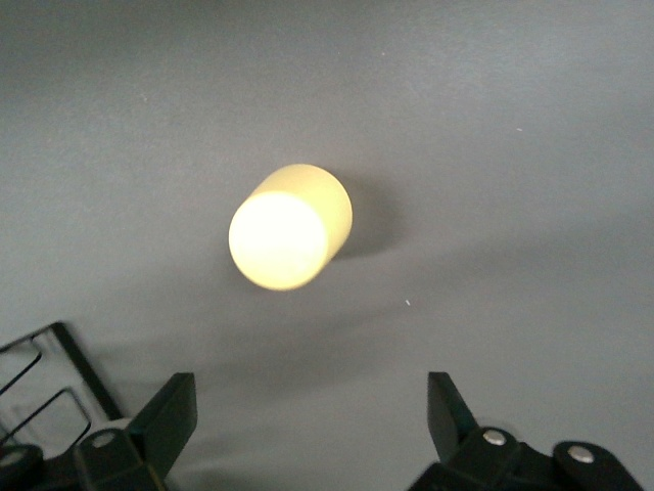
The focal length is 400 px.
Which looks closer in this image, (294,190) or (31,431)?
(294,190)

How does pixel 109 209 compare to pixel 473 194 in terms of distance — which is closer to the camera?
pixel 473 194

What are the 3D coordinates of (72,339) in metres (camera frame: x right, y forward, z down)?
(-0.223, 0.340, 0.080)

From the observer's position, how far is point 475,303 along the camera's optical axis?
1.008 ft

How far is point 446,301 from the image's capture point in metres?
0.308

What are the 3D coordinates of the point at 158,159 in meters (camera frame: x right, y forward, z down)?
(-0.128, 0.295, -0.066)

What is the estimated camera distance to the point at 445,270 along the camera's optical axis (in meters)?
0.302

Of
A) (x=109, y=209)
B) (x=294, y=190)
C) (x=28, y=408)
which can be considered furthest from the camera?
(x=28, y=408)

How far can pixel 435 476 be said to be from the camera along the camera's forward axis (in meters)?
0.085

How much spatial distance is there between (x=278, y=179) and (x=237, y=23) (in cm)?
11.5

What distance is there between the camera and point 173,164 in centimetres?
29.5

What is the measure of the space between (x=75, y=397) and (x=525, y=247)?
1.330 feet

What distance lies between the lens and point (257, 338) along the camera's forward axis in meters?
0.328

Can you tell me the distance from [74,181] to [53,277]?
8.6 cm

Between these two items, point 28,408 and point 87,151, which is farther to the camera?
point 28,408

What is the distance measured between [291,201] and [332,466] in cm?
26.6

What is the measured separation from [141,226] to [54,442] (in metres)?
0.236

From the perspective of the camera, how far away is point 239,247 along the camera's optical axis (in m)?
0.222

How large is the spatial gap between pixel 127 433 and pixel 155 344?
0.242 meters

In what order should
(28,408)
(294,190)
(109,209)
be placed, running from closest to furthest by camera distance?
(294,190) < (109,209) < (28,408)

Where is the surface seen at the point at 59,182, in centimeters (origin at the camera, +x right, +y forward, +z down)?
(-21.0, 30.5, -5.0)

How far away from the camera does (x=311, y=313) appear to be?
319 mm

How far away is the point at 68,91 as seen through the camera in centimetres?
28.7
